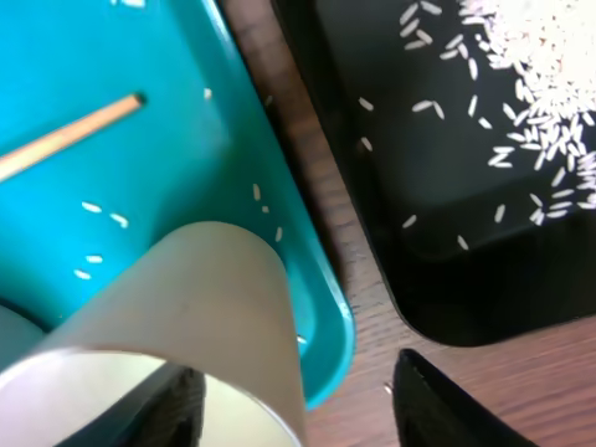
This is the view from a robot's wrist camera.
Compute the depth of the teal tray seen at 54,62 in camera coordinates.

Around 0.133 m.

Along the viewing direction, how far away is the chopstick seen at 21,157?

Around 0.145 m.

Does the black tray seen at 499,260 appear closer to the camera than the cup seen at 189,309 in this picture? Answer yes or no.

No.

Could you tell me how far apart the teal tray seen at 54,62 and the cup seen at 189,309 really are?

Around 0.100 m.

Find the distance between point 545,215 and the camera.

Around 0.150 m.

